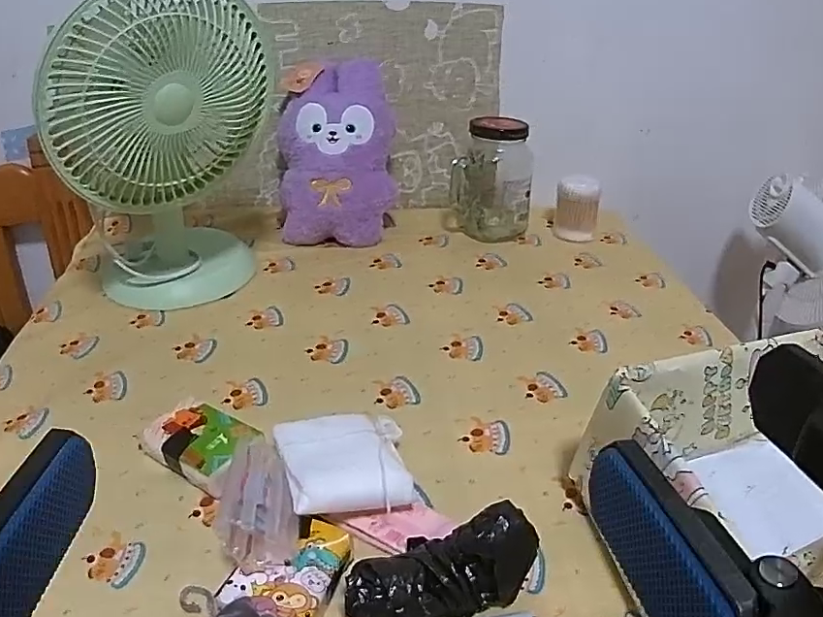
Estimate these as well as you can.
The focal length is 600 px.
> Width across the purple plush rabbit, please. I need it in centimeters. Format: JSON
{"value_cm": 12.4}
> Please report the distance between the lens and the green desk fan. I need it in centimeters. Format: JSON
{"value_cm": 45.4}
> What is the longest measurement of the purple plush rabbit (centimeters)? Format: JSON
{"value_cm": 22.2}
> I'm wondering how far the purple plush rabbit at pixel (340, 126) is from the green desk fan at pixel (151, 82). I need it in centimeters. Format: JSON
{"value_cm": 27.8}
